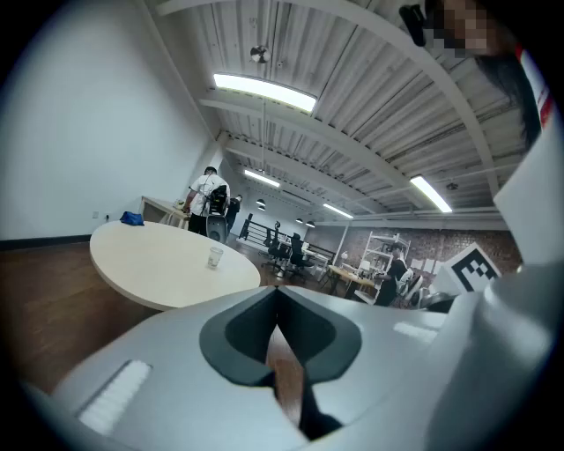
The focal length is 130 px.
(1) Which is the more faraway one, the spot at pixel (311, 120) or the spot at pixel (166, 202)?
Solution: spot at pixel (166, 202)
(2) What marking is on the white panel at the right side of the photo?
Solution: a black square with a blocky white pattern
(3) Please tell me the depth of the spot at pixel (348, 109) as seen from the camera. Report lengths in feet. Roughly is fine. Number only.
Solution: 4
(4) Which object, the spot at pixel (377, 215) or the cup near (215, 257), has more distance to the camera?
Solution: spot at pixel (377, 215)
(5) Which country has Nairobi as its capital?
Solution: Nairobi is the capital of Kenya.
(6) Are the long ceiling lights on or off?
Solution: switched on
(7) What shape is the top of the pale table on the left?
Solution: The tabletop is rounded.
